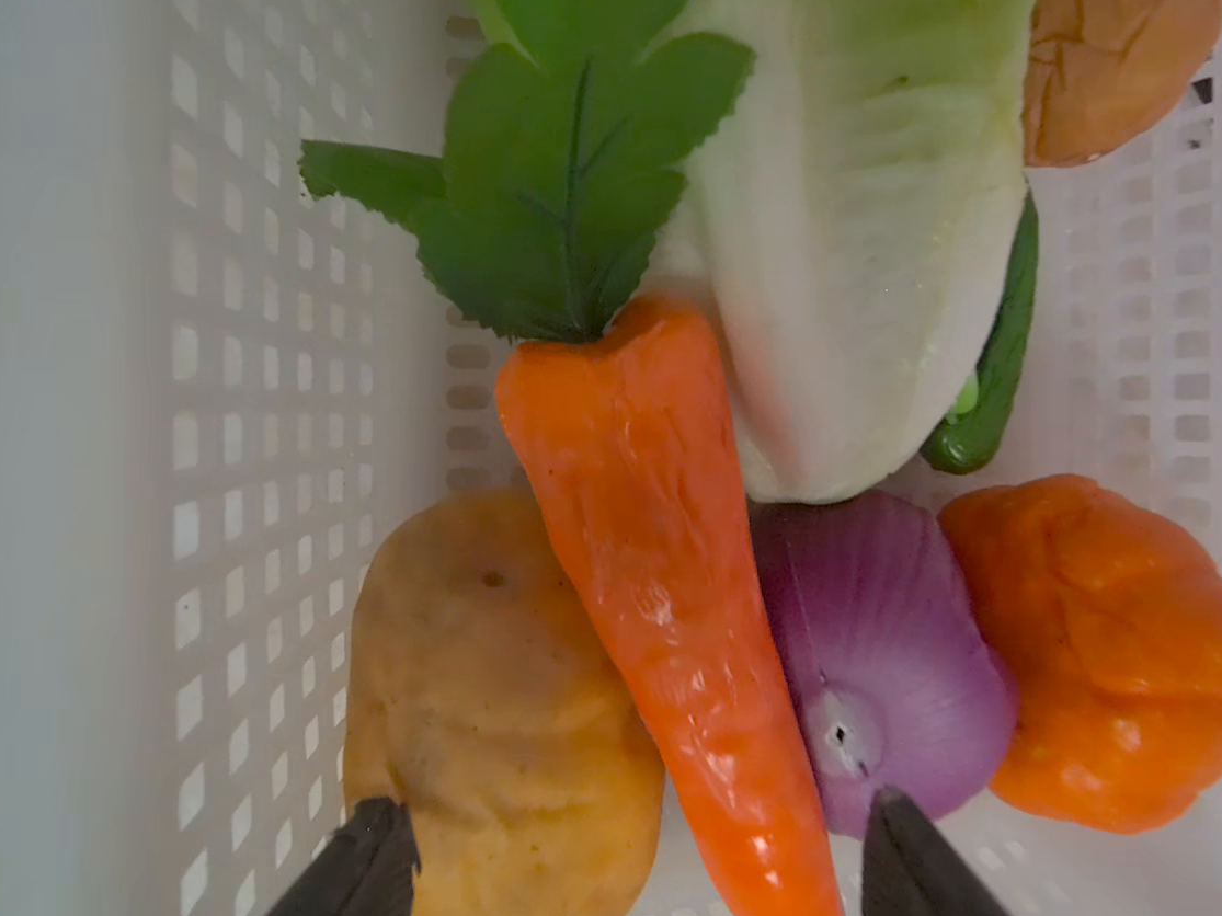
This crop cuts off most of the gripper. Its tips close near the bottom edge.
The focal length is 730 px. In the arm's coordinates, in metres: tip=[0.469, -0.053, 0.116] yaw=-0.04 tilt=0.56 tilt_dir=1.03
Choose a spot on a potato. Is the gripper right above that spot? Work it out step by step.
Potato: pixel (497, 731)
Spot straight below the gripper: (563, 739)
Gap right in the picture ≈ -0.011 m
Gap up in the picture ≈ 0.002 m
Picture right, in the arm's axes = (cos(yaw), sin(yaw)) = (cos(-0.04), sin(-0.04)) = (0.999, -0.040)
Picture up, in the arm's axes = (-sin(yaw), cos(yaw)) = (0.040, 0.999)
Move = gap right * picture right + gap up * picture up = -0.011 * (0.999, -0.040) + 0.002 * (0.040, 0.999) = (-0.011, 0.002) m
Goal = tip + move = (0.469, -0.053) + (-0.011, 0.002) = (0.458, -0.051) m
Length of the move = sqrt((-0.011)^2 + 0.002^2) = 0.011 m
Lined up (within 0.02 m)? 0.011 < 0.02, so yes
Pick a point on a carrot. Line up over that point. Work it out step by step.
Carrot: pixel (613, 411)
Spot straight below the gripper: (563, 739)
Gap right in the picture ≈ 0.003 m
Gap up in the picture ≈ 0.052 m
Picture right, in the arm's axes = (cos(yaw), sin(yaw)) = (cos(-0.04), sin(-0.04)) = (0.999, -0.040)
Picture up, in the arm's axes = (-sin(yaw), cos(yaw)) = (0.040, 0.999)
Move = gap right * picture right + gap up * picture up = 0.003 * (0.999, -0.040) + 0.052 * (0.040, 0.999) = (0.005, 0.052) m
Goal = tip + move = (0.469, -0.053) + (0.005, 0.052) = (0.474, -0.001) m
Length of the move = sqrt(0.005^2 + 0.052^2) = 0.052 m
Lined up to begin with (within 0.02 m)? 0.052 >= 0.02, so no
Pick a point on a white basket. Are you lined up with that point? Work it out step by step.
White basket: pixel (240, 392)
Spot straight below the gripper: (563, 739)
Gap right in the picture ≈ -0.049 m
Gap up in the picture ≈ 0.055 m
Picture right, in the arm's axes = (cos(yaw), sin(yaw)) = (cos(-0.04), sin(-0.04)) = (0.999, -0.040)
Picture up, in the arm's axes = (-sin(yaw), cos(yaw)) = (0.040, 0.999)
Move = gap right * picture right + gap up * picture up = -0.049 * (0.999, -0.040) + 0.055 * (0.040, 0.999) = (-0.047, 0.057) m
Goal = tip + move = (0.469, -0.053) + (-0.047, 0.057) = (0.422, 0.004) m
Length of the move = sqrt((-0.047)^2 + 0.057^2) = 0.074 m
Lined up (within 0.02 m)? 0.074 >= 0.02, so no
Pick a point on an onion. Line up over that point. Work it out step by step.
Onion: pixel (905, 694)
Spot straight below the gripper: (563, 739)
Gap right in the picture ≈ 0.070 m
Gap up in the picture ≈ 0.001 m
Picture right, in the arm's axes = (cos(yaw), sin(yaw)) = (cos(-0.04), sin(-0.04)) = (0.999, -0.040)
Picture up, in the arm's axes = (-sin(yaw), cos(yaw)) = (0.040, 0.999)
Move = gap right * picture right + gap up * picture up = 0.070 * (0.999, -0.040) + 0.001 * (0.040, 0.999) = (0.070, -0.002) m
Goal = tip + move = (0.469, -0.053) + (0.070, -0.002) = (0.539, -0.055) m
Length of the move = sqrt(0.070^2 + (-0.002)^2) = 0.070 m
Lined up to begin with (within 0.02 m)? 0.070 >= 0.02, so no
